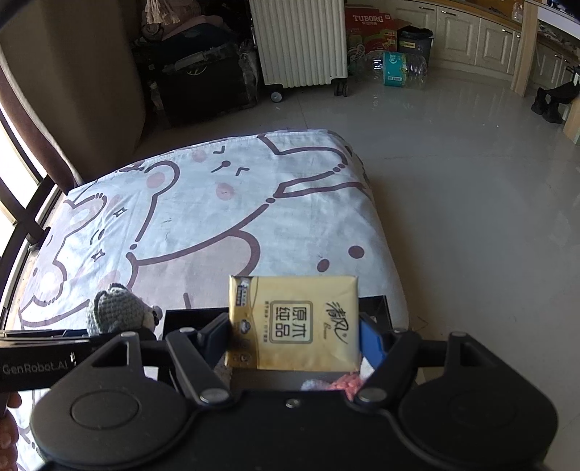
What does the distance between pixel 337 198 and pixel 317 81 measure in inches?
33.02

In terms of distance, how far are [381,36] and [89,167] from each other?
1.37m

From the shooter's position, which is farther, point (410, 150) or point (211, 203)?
point (410, 150)

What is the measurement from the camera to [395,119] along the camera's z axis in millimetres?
838

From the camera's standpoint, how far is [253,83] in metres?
0.92

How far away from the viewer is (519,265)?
0.46 m

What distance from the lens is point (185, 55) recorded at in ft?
2.64

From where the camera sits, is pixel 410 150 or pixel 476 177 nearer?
pixel 476 177

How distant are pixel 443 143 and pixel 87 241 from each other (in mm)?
997

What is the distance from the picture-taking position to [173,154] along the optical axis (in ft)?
1.65

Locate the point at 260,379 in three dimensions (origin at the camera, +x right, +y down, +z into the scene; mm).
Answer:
(-35, 128, 247)

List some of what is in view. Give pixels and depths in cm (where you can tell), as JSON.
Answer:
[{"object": "grey tiled floor", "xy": [471, 203], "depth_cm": 57.8}, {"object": "water jug", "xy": [402, 69]}, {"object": "yellow tissue pack", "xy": [294, 322], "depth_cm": 12.4}, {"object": "black box", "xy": [188, 316], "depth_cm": 22.2}, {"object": "white ribbed suitcase", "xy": [299, 40], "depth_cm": 79.4}]

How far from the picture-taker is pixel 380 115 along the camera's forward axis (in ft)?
2.83

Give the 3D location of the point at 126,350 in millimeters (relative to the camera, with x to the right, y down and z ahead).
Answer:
(-57, 33, 73)

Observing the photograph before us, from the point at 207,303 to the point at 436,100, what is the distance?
3.974 ft

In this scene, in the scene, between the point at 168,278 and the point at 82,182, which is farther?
the point at 82,182

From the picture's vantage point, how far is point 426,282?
0.47 m

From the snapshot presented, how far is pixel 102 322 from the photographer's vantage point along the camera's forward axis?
13.3 centimetres
